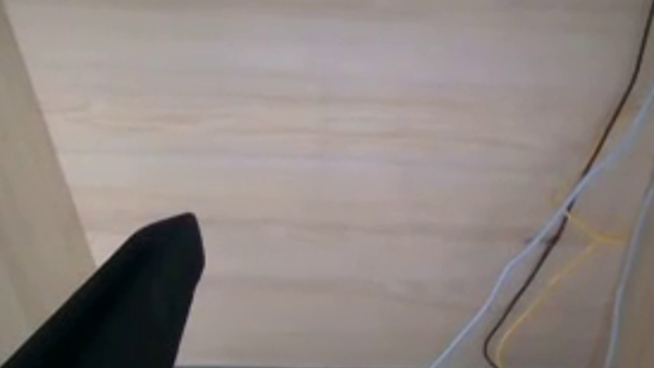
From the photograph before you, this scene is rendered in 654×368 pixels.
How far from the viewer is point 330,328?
47.52 inches

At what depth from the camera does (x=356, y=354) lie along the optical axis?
1240 millimetres

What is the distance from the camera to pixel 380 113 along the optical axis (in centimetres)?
96.0

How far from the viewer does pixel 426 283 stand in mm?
1129

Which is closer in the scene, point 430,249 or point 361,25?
point 361,25

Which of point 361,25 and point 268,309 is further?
point 268,309

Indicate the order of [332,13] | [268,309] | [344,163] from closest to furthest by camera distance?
[332,13] < [344,163] < [268,309]

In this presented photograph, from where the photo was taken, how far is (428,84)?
93.0cm

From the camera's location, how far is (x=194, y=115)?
3.240 ft

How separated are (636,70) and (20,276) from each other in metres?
0.705

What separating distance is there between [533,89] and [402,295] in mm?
381

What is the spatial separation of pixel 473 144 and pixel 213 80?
310 millimetres

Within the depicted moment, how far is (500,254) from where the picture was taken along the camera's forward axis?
107.9 cm

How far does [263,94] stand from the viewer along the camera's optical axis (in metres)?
0.959

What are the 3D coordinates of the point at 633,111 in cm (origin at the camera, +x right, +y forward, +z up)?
(35.7, 90.6, 8.3)

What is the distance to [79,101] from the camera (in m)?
0.989

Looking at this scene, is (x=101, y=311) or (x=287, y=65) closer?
(x=101, y=311)

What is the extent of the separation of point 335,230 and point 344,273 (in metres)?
0.081

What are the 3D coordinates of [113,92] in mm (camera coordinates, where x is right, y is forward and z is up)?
(-234, 975, 97)

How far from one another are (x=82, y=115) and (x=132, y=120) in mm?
56

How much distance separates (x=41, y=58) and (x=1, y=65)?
0.057 metres

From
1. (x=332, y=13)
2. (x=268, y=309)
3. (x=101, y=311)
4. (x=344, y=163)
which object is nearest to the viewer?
(x=101, y=311)

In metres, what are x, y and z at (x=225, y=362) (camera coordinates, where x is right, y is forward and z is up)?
(-0.154, 1.281, -0.286)
